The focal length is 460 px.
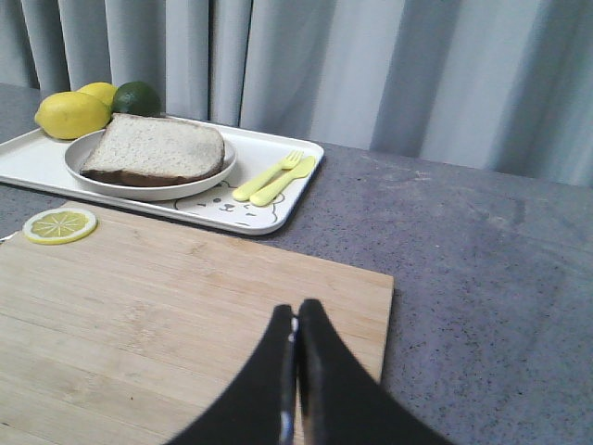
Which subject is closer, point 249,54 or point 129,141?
point 129,141

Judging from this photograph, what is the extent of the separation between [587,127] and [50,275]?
69.4 cm

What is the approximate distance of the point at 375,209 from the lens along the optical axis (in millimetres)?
539

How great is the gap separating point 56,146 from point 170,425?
1.538 feet

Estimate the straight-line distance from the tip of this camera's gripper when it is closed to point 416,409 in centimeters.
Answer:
22.0

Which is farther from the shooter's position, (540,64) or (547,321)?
(540,64)

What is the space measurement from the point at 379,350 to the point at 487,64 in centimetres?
49.6

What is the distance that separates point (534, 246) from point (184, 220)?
37.3 cm

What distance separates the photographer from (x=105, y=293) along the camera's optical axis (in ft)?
1.14

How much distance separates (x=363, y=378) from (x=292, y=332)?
0.071 ft

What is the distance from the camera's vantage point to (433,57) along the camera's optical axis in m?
0.68

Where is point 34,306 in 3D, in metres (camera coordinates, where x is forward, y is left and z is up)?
(0.328, 0.184, -0.067)

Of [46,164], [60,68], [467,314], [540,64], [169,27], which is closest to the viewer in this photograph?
[467,314]

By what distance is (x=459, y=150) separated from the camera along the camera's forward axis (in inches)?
28.28

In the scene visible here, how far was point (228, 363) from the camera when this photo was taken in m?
0.30

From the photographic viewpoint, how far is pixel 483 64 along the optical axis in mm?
651

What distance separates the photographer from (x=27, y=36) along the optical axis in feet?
2.65

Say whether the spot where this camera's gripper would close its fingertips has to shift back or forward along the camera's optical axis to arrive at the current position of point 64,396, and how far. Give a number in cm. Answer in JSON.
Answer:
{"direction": "forward", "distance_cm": 15.1}

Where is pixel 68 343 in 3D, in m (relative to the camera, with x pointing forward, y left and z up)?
(0.302, 0.148, -0.086)

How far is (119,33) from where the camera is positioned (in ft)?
2.40

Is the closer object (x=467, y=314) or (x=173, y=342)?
(x=173, y=342)

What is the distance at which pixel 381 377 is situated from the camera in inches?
12.53

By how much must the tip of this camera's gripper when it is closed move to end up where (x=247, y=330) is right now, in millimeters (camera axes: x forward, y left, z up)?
(208, 35, -52)

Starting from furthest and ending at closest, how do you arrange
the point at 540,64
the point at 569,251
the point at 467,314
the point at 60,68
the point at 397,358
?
the point at 60,68 > the point at 540,64 > the point at 569,251 > the point at 467,314 > the point at 397,358

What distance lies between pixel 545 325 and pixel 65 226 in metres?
0.42

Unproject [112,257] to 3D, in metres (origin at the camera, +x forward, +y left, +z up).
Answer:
(0.385, 0.152, -0.038)

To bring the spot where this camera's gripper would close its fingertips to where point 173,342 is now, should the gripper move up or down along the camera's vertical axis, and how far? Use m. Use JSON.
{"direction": "down", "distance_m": 0.056}
